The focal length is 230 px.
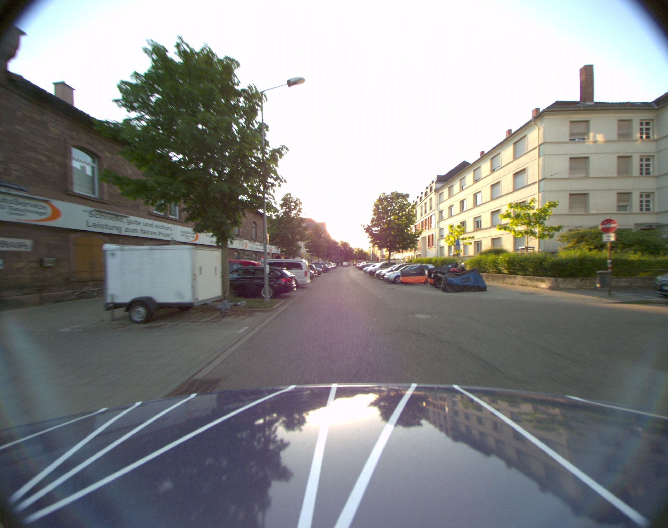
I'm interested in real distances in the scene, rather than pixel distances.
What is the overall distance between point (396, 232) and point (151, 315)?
20679mm

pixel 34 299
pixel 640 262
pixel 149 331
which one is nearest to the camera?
pixel 149 331

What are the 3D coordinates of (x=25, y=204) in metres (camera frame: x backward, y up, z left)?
(-8.04, 2.14, 10.61)

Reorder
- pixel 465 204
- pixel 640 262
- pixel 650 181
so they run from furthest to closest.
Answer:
1. pixel 465 204
2. pixel 650 181
3. pixel 640 262

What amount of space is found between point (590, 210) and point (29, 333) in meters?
32.6

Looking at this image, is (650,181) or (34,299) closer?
(34,299)

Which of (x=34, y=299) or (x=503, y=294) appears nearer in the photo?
(x=34, y=299)

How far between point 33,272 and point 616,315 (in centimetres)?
1896

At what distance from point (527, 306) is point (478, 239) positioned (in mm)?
23672

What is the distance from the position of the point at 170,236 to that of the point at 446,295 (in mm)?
16280

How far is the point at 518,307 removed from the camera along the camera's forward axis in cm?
840

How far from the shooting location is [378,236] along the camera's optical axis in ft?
79.2

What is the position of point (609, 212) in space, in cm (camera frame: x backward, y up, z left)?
(-1961, 453, -2292)

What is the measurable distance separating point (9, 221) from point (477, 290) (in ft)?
61.1

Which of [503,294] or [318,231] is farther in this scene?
[318,231]

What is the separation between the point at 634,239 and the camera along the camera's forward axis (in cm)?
1388

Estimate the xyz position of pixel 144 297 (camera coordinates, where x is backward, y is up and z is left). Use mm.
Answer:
(-6238, -831, 5071)

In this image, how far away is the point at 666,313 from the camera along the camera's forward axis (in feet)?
23.4

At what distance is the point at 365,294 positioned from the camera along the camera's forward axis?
1274cm

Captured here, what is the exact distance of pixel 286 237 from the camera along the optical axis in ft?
63.7

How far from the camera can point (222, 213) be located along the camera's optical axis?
28.4 feet

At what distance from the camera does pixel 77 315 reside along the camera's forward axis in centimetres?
764

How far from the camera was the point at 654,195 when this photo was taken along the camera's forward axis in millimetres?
19545
